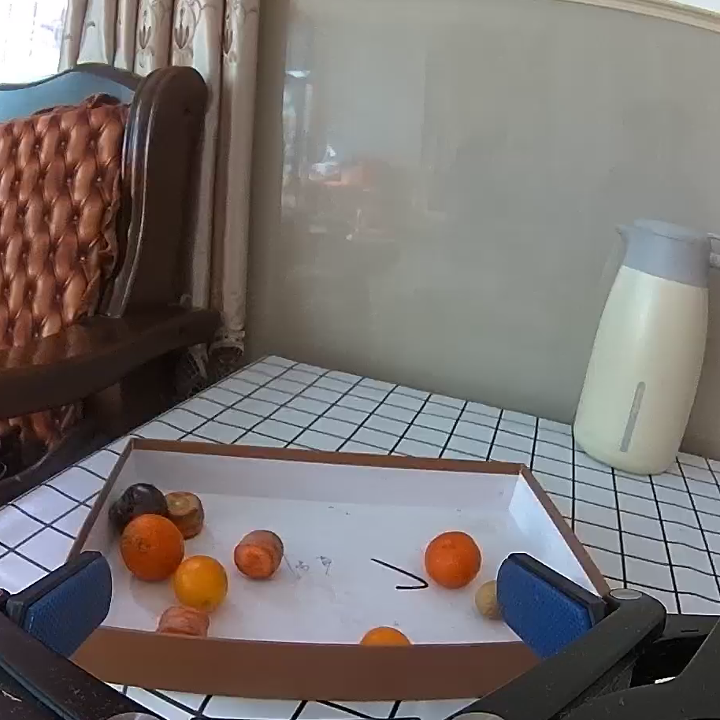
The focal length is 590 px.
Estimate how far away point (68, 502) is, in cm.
43.9
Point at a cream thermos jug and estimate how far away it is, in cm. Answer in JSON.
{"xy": [636, 399], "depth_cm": 54.0}
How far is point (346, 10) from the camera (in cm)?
64.9
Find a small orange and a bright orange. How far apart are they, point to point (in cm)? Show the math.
Small orange: at (150, 545), depth ≈ 35.1 cm
Bright orange: at (198, 584), depth ≈ 33.8 cm
Difference across the image ≈ 3.8 cm
Depth difference = 35.1 − 33.8 = 1.3 cm
Straight-line distance = √(difference across the image² + depth difference²) = √(3.8² + 1.3²) = 4.0 cm
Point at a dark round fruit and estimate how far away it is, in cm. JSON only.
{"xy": [142, 499], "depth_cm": 39.2}
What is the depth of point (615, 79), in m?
0.552
